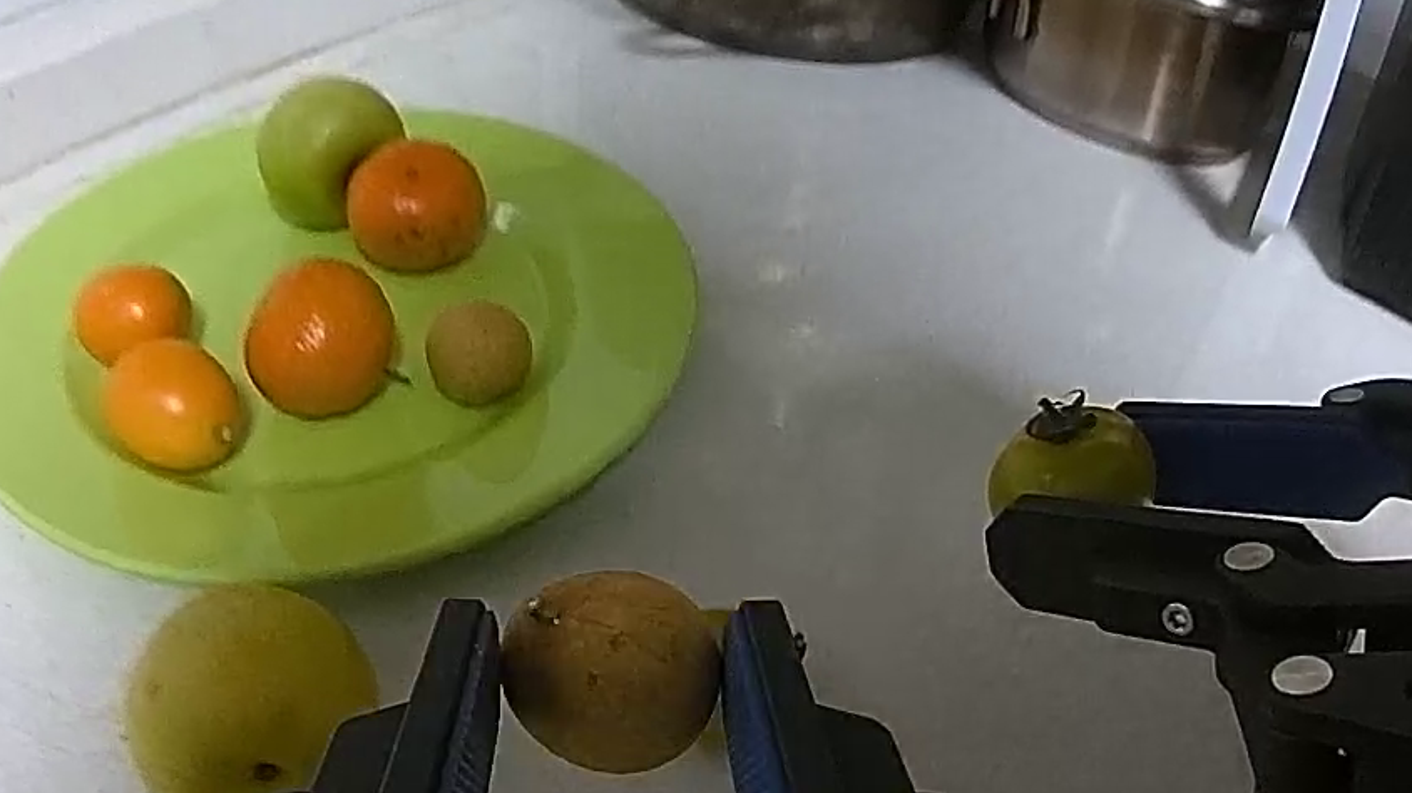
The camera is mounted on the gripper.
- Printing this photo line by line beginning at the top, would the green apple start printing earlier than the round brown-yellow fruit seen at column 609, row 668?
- Yes
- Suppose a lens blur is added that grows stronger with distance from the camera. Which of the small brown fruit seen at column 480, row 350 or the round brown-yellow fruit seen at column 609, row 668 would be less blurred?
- The round brown-yellow fruit
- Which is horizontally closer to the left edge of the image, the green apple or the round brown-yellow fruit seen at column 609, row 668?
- The green apple
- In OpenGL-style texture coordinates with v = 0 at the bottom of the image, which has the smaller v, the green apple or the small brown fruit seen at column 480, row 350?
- The small brown fruit
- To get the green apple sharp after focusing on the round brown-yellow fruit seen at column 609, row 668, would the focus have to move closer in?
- No
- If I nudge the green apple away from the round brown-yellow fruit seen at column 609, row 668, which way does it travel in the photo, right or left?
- Left
